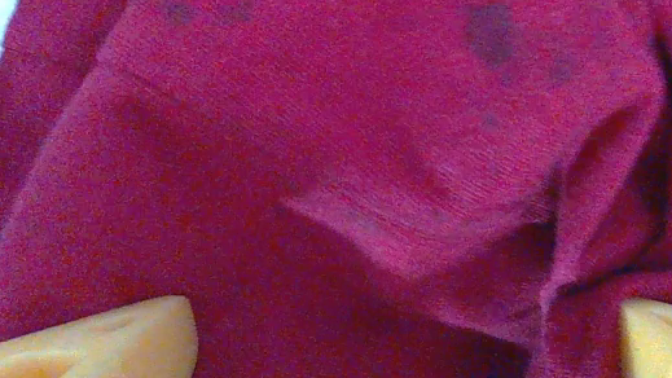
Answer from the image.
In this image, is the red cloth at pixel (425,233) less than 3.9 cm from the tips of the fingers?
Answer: yes
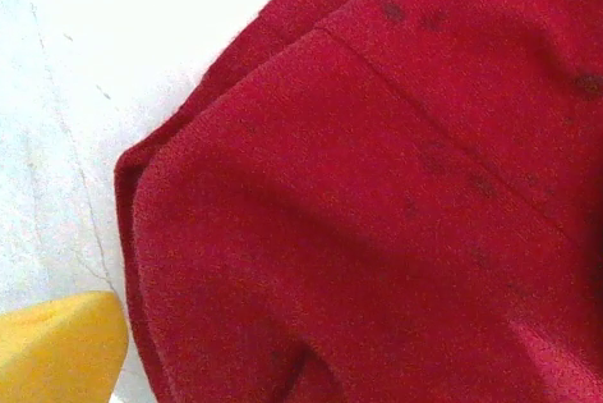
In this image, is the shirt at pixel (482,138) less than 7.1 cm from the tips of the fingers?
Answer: yes
